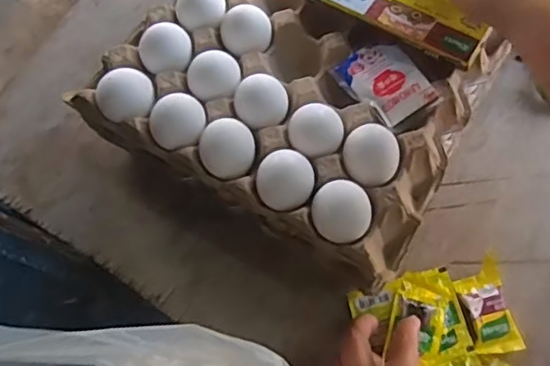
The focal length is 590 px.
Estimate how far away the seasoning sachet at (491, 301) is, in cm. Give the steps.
Endpoints: (486, 258), (518, 351)
Actual size ≈ 8.1 cm
Size in the image = √((518 - 486)² + (351 - 258)²) = 98 px
Depth = focal length · actual size / size in the image = 590 · 8.1 / 98 = 48.8 cm
